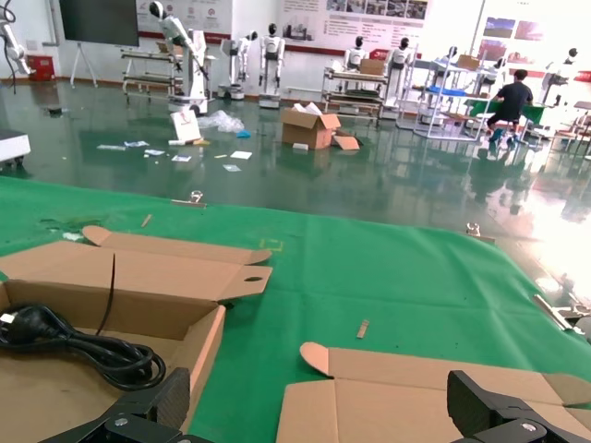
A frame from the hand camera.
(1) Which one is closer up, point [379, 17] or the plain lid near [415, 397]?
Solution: plain lid near [415, 397]
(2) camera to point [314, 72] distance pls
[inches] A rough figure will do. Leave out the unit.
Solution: 238
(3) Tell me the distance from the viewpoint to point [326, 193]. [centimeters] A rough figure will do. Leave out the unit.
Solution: 304
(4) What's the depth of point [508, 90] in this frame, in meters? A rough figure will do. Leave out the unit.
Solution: 5.12
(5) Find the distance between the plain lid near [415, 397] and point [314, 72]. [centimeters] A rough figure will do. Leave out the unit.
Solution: 632
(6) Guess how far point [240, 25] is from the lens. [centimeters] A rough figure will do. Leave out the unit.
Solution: 593
